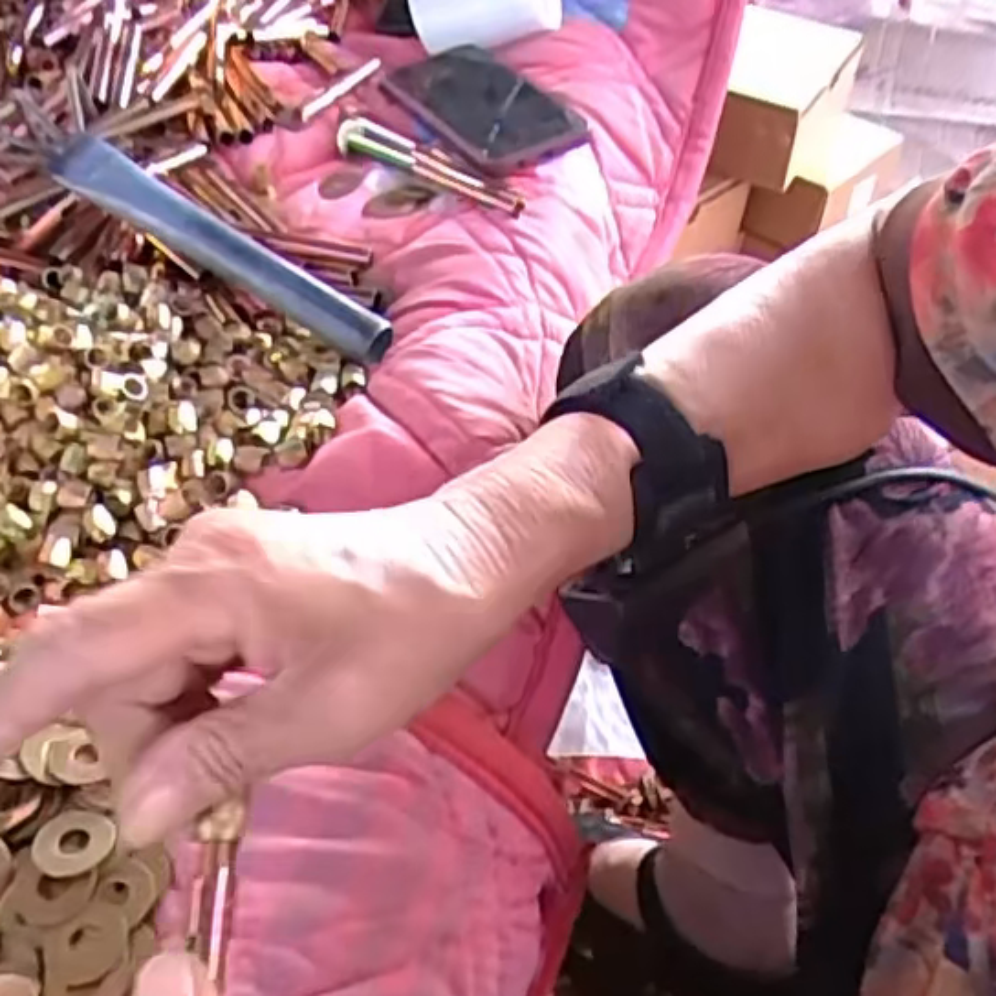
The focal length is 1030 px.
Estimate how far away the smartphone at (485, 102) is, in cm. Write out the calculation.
Opposite edges: (382, 82), (589, 139)
Actual size across the view ≈ 14.0 cm
Apparent size = √((589 − 382)² + (139 − 82)²) = 215 px
Distance from the camera = focal length × actual size ÷ apparent size = 1030 × 14.0 ÷ 215 = 67.1 cm
